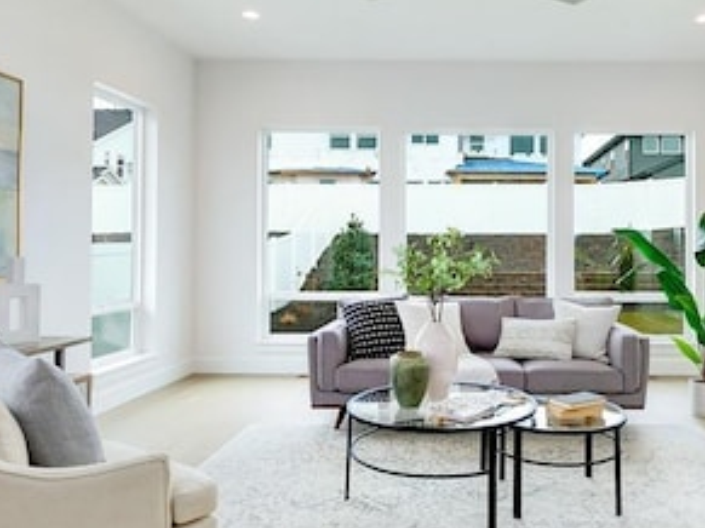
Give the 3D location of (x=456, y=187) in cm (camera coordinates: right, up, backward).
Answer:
(98, 70, -644)

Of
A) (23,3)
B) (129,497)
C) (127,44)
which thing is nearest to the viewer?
(129,497)

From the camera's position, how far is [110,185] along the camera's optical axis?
5.61 m

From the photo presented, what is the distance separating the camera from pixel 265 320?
6.69 metres

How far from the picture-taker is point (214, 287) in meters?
6.68

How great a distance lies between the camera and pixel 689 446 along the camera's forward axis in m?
3.90

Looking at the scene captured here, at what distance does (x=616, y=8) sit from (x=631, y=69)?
1.56m

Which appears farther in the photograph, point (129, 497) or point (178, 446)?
point (178, 446)

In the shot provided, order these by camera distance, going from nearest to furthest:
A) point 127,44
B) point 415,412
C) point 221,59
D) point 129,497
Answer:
1. point 129,497
2. point 415,412
3. point 127,44
4. point 221,59

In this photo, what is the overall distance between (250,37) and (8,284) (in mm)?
2790

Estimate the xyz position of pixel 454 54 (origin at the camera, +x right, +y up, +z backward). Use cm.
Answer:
(91, 183, -607)

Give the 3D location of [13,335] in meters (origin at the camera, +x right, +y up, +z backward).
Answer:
(-1.70, -0.36, -4.04)

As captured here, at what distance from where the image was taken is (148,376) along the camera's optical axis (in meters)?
5.94

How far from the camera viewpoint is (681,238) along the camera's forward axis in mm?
6120

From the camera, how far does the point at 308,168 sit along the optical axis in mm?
6656

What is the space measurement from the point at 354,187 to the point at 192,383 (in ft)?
7.13

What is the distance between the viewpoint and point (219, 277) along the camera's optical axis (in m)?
6.67

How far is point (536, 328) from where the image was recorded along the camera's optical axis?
15.3 ft

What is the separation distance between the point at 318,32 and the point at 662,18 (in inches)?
103

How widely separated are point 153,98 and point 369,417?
3737 mm

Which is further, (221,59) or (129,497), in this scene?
(221,59)

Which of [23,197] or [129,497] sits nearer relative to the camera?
[129,497]

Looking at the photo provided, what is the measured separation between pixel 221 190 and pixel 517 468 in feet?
14.4
